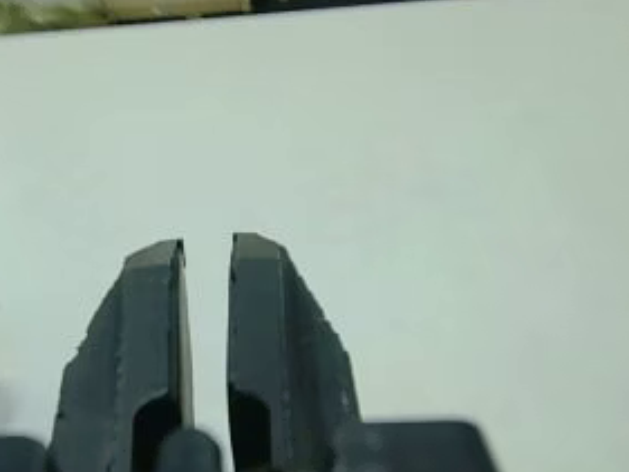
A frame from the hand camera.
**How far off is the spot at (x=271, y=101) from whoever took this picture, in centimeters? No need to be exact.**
Depth: 44cm.

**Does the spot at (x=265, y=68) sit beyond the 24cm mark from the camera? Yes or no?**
yes

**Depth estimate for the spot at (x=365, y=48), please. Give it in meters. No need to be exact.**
I'd estimate 0.53m.

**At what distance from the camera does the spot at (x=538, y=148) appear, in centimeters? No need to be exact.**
Roughly 35cm.

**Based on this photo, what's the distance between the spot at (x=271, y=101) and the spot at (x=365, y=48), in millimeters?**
They're about 125mm apart.

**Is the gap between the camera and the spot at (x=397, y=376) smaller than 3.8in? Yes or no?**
no

